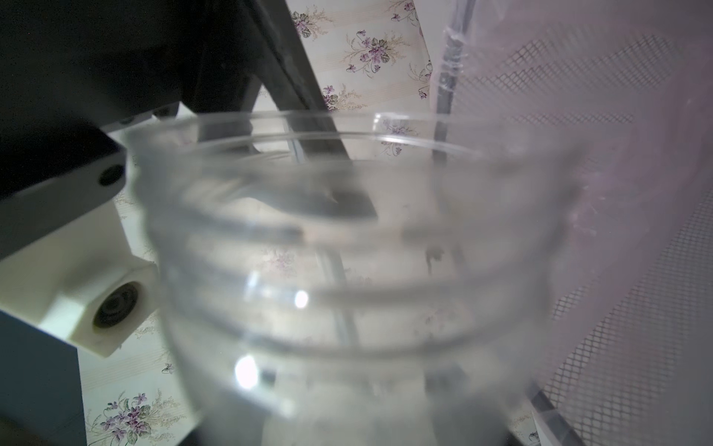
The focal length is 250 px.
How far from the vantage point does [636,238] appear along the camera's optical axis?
0.493 ft

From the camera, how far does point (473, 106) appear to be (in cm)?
15.3

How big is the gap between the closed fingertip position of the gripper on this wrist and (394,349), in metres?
0.076

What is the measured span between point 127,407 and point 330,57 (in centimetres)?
89.1

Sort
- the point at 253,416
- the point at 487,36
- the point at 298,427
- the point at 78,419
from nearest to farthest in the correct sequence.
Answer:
the point at 253,416 < the point at 487,36 < the point at 298,427 < the point at 78,419

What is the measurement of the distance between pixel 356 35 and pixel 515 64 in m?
0.658

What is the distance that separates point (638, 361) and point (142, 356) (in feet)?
2.526

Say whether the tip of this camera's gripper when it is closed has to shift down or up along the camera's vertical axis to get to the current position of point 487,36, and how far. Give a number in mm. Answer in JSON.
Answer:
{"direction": "up", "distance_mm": 134}

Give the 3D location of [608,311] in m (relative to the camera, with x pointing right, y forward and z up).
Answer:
(0.144, 0.140, -0.048)

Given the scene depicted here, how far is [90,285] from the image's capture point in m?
0.102

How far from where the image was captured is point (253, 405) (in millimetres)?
111

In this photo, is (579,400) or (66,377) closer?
(579,400)

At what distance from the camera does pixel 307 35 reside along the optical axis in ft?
2.145

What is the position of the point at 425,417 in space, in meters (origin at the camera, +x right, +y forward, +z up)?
(0.018, 0.063, -0.047)

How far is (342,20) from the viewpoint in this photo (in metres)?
0.665

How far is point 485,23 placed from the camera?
11.7 centimetres

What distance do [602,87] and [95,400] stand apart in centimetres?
90.3

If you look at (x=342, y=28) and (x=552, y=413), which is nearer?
(x=552, y=413)

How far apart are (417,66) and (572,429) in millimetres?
727

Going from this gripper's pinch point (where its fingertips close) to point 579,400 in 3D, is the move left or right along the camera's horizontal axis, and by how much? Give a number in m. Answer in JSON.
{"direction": "right", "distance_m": 0.111}

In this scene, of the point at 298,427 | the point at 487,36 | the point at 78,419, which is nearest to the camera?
the point at 487,36

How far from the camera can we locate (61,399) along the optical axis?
527mm

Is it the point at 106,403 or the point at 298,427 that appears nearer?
the point at 298,427

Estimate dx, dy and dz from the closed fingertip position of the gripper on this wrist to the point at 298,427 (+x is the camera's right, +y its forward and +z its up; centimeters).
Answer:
(-3.2, 5.3, -6.5)

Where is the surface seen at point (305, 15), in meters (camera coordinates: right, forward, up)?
(-0.124, 0.656, 0.501)

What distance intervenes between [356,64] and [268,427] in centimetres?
73.8

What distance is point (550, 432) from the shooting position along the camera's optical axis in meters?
0.123
